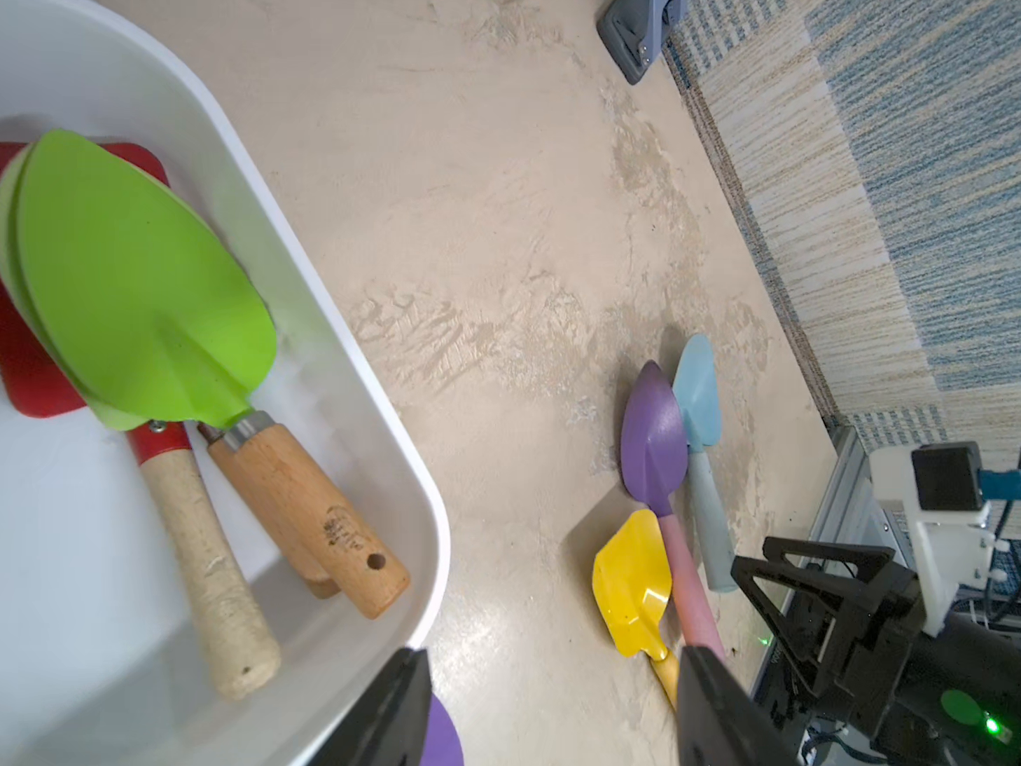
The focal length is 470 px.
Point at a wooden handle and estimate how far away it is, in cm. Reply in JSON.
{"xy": [239, 647], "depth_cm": 16.6}
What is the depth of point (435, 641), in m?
0.249
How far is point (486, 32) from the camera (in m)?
0.332
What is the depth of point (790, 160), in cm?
50.6
